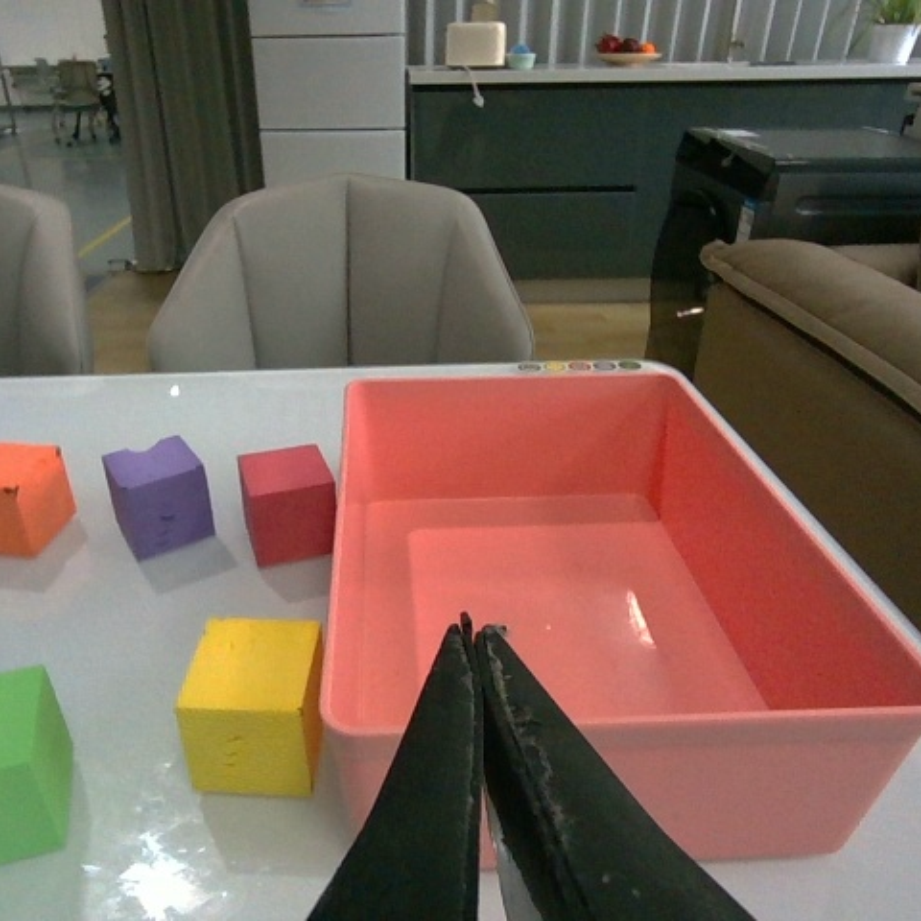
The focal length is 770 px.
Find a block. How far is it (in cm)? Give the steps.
Location: (250, 695)
Endpoints: (248, 620), (248, 793)
Apparent span = 793 - 620 = 173 px
Actual span ≈ 8.5 cm
Distance = focal length * actual span / apparent span = 770 * 8.5 / 173 = 37.8 cm
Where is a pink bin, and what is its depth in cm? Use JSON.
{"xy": [591, 513], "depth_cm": 59.1}
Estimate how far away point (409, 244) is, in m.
1.017
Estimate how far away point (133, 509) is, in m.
0.529
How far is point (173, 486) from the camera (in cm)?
53.9
